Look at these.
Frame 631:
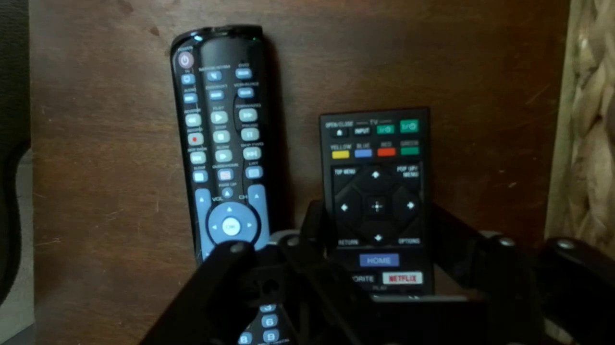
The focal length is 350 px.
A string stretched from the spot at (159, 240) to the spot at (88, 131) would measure 3.1 inches.
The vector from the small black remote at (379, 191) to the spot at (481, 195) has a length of 3.2 inches.
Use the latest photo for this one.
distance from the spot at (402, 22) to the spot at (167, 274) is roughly 8.0 inches
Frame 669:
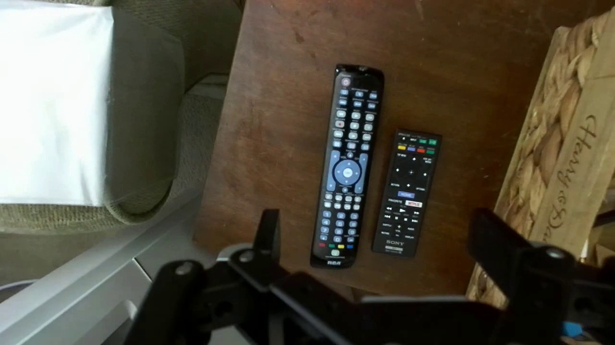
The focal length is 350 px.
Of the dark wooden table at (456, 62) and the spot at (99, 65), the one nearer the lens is the spot at (99, 65).
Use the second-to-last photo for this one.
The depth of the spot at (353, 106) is 7.8 inches.
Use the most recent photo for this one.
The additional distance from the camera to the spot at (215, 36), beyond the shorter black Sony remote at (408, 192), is 3.7 inches.
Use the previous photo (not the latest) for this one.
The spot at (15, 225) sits 10.7 inches from the camera.
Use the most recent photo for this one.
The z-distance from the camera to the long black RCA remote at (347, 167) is 13.4 inches.
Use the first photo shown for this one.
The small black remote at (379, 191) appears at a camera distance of 6.0 inches.
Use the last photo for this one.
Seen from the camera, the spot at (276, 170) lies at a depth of 14.9 inches.
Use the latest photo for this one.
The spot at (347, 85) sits 12.9 inches from the camera.
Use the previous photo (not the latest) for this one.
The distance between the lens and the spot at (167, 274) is 8.7 inches.
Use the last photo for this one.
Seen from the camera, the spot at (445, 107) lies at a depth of 14.1 inches.
